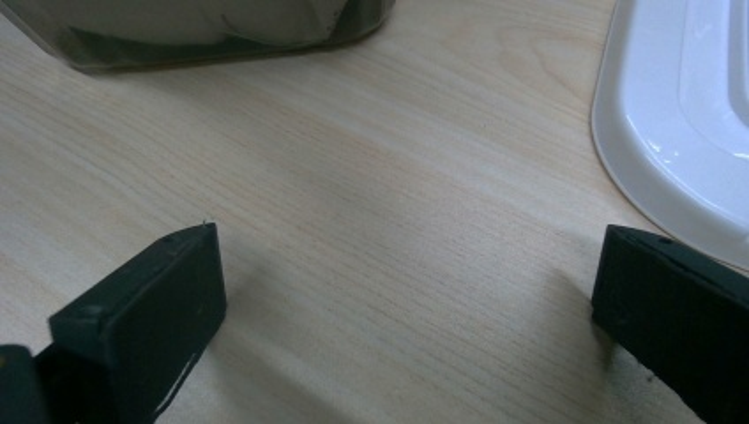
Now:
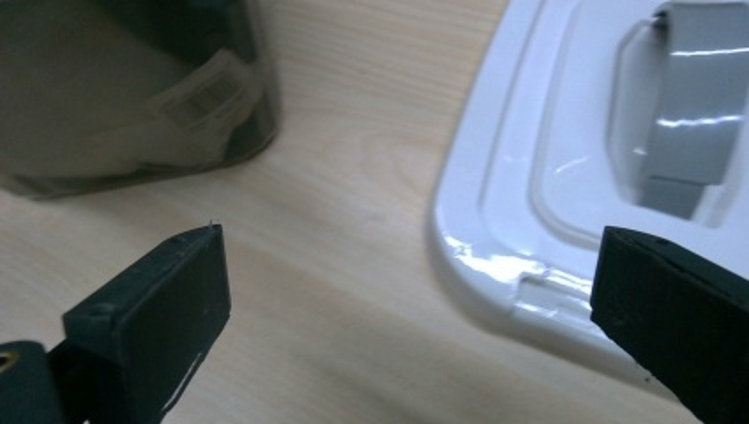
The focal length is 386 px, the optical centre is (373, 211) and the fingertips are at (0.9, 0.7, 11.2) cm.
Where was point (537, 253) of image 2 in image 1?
out of view
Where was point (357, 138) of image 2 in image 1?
[490, 29]
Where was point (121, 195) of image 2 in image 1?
[196, 74]
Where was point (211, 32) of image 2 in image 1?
out of view
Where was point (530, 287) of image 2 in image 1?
out of view
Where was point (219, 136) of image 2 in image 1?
[333, 5]
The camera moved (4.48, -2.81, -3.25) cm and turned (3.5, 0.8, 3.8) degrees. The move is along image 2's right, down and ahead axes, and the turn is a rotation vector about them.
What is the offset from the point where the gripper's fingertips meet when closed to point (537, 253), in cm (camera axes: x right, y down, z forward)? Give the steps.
Match in image 1: out of view, so can't triangulate
Estimated depth ≈ 13.7 cm
Right of the camera = (x - centre x) * depth / focal length = (537 - 373) * 13.7 / 386 = 5.8 cm
Down from the camera = (y - centre y) * depth / focal length = (253 - 211) * 13.7 / 386 = 1.5 cm
From the fingertips = (right, down, depth) - fingertips = (5.8, 1.5, 13.7) - (0.9, 0.7, 11.2) = (4.9, 0.8, 2.5) cm
Would closing now pinch that exact spot? no
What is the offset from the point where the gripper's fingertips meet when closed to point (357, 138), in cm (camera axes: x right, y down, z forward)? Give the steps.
Match in image 1: (490, 29)
Lens distortion: small
With the camera's turn undone = (490, 29) rotated by (-3.5, -0.8, -3.8) degrees = (470, 51)
Shift in x = 470 - 357 = 113 px
Pixels from centre = 470 - 373 = 97 px
Depth = (focal length * move right - pixels from centre * move ahead) / shift = (386 * 4.48 - 97 * (-3.25)) / 113 = (1729.28 - (-315.25)) / 113 = 2044.53 / 113 = 18.1 cm
Right of the camera = (x - centre x) * depth / focal length = (357 - 373) * 18.1 / 386 = -0.8 cm
Down from the camera = (y - centre y) * depth / focal length = (138 - 211) * 18.1 / 386 = -3.4 cm
From the fingertips = (right, down, depth) - fingertips = (-0.8, -3.4, 18.1) - (0.9, 0.7, 11.2) = (-1.7, -4.1, 6.9) cm
Would closing now pinch that exact spot? no
